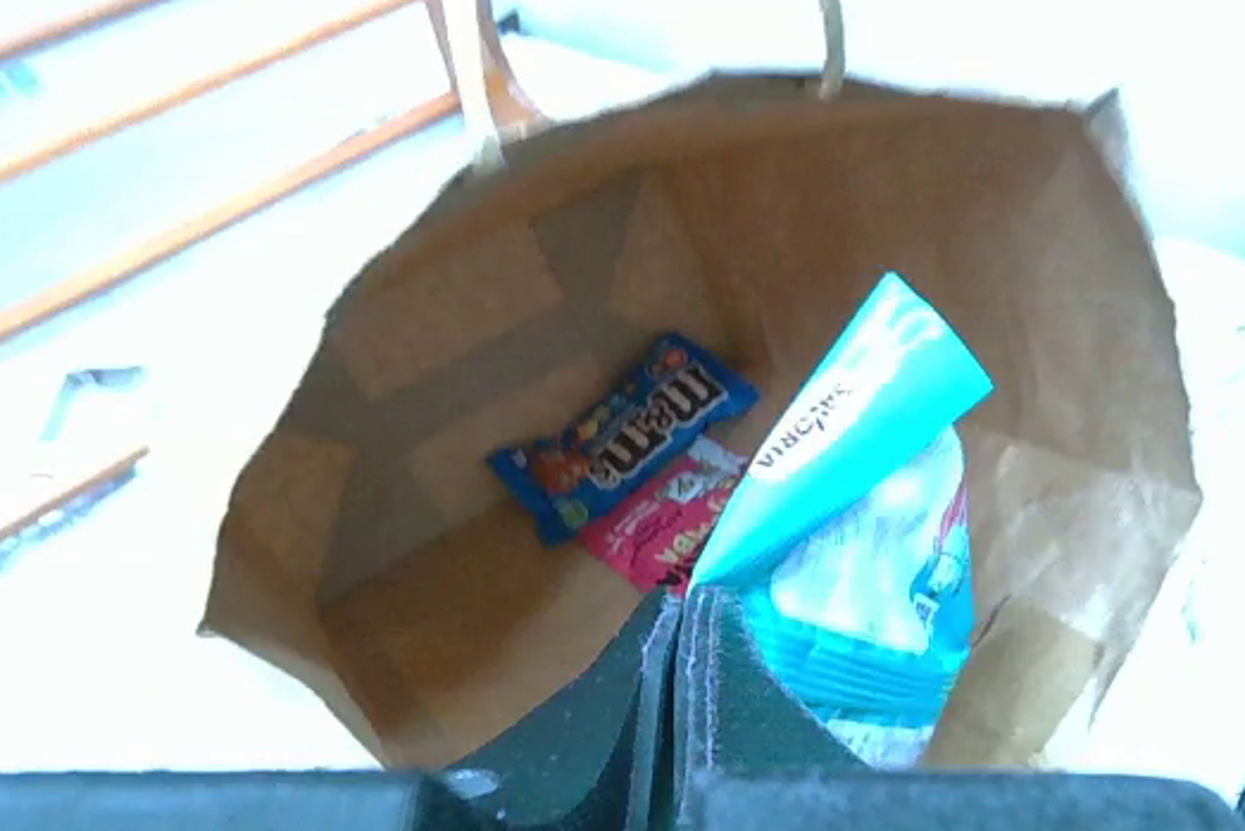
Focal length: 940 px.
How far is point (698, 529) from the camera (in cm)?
43.1
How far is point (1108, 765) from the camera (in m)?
0.374
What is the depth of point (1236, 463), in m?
0.461
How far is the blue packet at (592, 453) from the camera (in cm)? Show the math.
Real size ≈ 12.3 cm
Edge pixels: (519, 504), (723, 364)
Apparent size = sqrt((723 - 519)^2 + (504 - 364)^2) = 247 px
Depth = focal length * real size / apparent size = 940 * 12.3 / 247 = 46.8 cm
